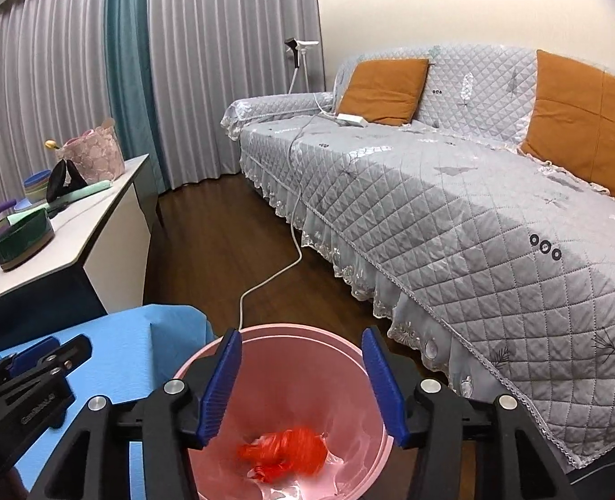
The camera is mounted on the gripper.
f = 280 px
Question: Please report the distance between the lens and the spot at pixel (111, 67).
Answer: 128.4cm

Question: From this vantage point, how far off is the grey quilted sofa at pixel (458, 206)?
Answer: 35.5cm

Question: What's the distance to the pink bin at pixel (369, 480) from the camera position?
Answer: 16.9cm

Question: Tell me the distance between the camera and the spot at pixel (164, 138).
Answer: 175.0cm

Question: Depth to the spot at pixel (462, 412), please.
Answer: 6.0cm

Question: Of the dark wood floor at pixel (215, 246) and the spot at pixel (281, 63), which one is farther from the camera?
Answer: the spot at pixel (281, 63)

Question: Length of the straight line joining the pink bin at pixel (369, 480) and the dark wood floor at pixel (215, 246)?
Answer: 109.4cm

Question: Which sits further from the lens, the spot at pixel (106, 97) or the spot at pixel (222, 371)?
Answer: the spot at pixel (106, 97)

